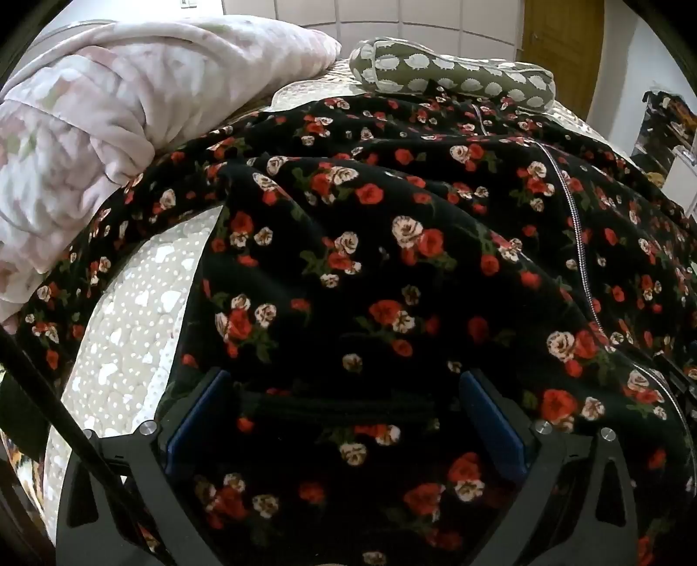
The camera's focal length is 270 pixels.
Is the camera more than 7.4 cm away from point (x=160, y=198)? Yes.
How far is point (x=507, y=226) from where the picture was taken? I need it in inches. 6.0
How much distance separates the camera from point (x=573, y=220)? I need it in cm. 13.4
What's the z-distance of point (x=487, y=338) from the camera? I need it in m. 0.108
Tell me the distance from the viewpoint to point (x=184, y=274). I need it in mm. 153
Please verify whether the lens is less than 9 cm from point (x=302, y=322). No.
